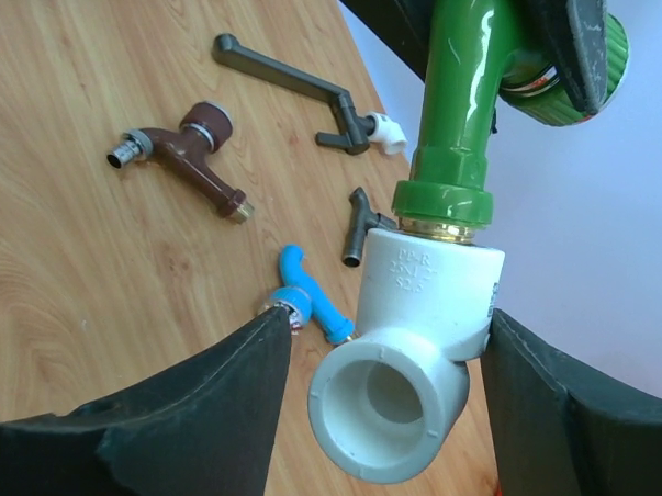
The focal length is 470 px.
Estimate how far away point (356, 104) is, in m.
0.667
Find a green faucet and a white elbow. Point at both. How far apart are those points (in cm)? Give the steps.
Green faucet: at (460, 99), depth ≈ 11.5 cm
White elbow: at (416, 329), depth ≈ 11.4 cm
Difference across the image ≈ 5.7 cm
Depth difference = 11.5 - 11.4 = 0.1 cm
Distance = √(difference across the image² + depth difference²) = √(5.7² + 0.1²) = 5.7 cm
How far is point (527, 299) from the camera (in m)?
0.677
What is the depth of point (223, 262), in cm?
38.3
